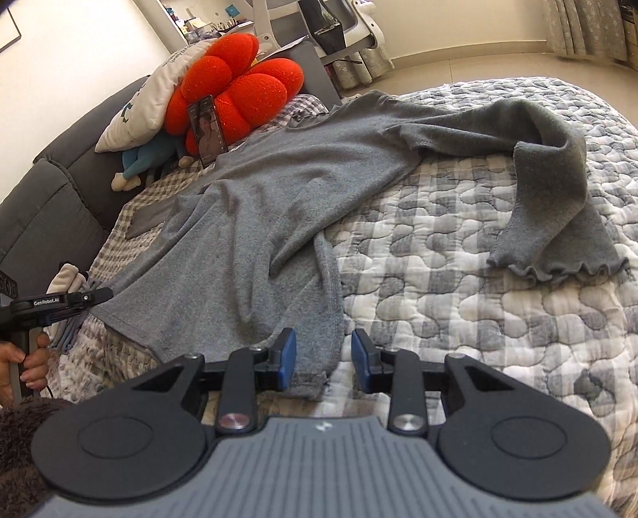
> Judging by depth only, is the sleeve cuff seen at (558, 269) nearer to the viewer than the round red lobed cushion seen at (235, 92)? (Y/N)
Y
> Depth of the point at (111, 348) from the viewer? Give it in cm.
29.5 cm
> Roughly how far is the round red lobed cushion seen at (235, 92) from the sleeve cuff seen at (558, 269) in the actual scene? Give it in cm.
66.9 cm
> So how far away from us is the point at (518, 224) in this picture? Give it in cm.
15.6 cm
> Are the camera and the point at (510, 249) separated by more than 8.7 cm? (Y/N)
Y
